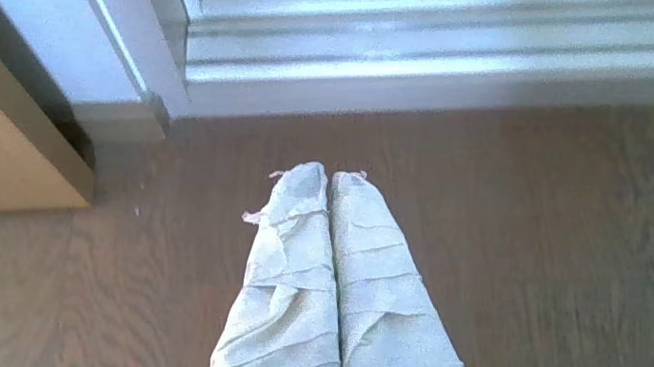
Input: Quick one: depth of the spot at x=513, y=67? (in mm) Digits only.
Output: 745
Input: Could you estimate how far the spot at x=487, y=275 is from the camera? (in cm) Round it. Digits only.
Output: 72
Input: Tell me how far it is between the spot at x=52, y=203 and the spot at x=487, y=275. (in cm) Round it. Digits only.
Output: 52
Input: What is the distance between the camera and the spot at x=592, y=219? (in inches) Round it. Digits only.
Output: 29
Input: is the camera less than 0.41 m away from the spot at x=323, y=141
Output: no
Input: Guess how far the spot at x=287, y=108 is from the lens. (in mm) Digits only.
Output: 796
